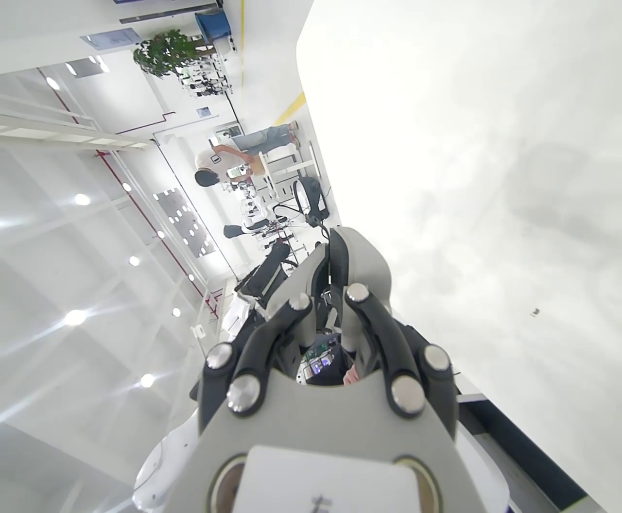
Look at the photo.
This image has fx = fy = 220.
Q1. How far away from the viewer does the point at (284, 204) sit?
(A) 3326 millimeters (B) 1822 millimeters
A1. A

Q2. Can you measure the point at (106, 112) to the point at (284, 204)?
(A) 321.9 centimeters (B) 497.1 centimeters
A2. B

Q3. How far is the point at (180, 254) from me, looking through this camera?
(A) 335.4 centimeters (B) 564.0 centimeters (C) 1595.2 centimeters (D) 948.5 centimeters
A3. B

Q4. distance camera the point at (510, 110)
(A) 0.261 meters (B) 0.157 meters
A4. B

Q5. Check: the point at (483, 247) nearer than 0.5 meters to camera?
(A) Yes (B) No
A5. A

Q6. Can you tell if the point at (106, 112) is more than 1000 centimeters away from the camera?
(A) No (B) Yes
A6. A

